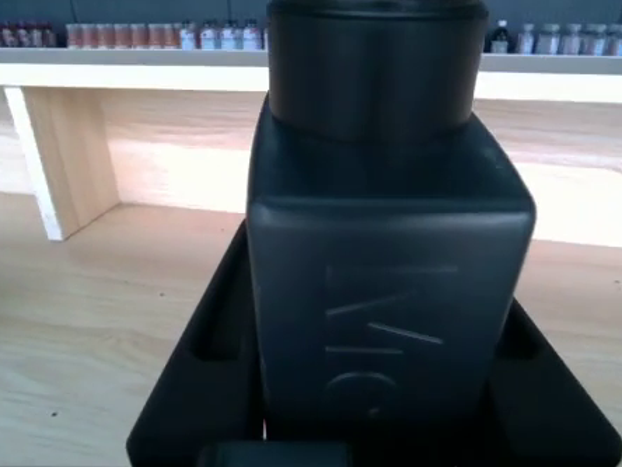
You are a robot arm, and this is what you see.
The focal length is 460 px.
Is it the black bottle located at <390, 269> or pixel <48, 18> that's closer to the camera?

the black bottle located at <390, 269>

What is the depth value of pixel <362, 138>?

6.7 centimetres

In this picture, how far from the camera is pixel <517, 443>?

6.5 centimetres

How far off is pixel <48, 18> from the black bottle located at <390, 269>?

272.8 centimetres

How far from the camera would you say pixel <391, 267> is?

6.0 centimetres

